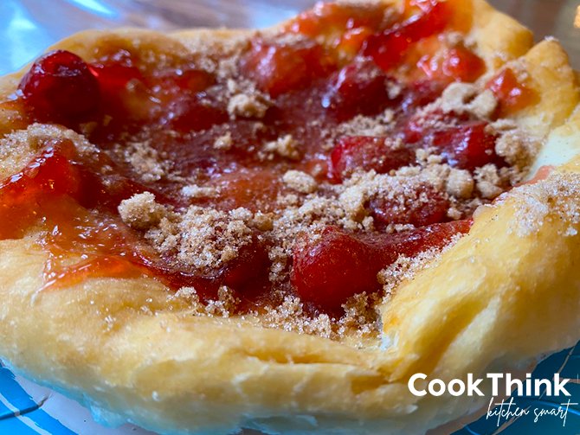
**Question:** Going by depth from the camera, is the point at (534, 202) the nearer one relative to the point at (245, 199)?
**Answer:** yes

**Question:** Quick one: depth of the point at (389, 118) (cm)? Leave out the unit.
**Answer:** 20.4

**Question:** What's the z-distance of the whole cherry at (60, 86) from the camera (cm)? Leave out the unit.
**Answer:** 18.4

**Question:** More than 30 cm between the camera and the point at (544, 77)?
**Answer:** no

**Question:** What's the 3D distance the point at (544, 77) to the whole cherry at (60, 86) (cm)? Leave out the unit.
**Answer:** 12.2

**Question:** Give the 3D distance separating the point at (245, 199) and the point at (534, 202). (Unit: cm) Leave out the unit.
**Answer:** 6.4

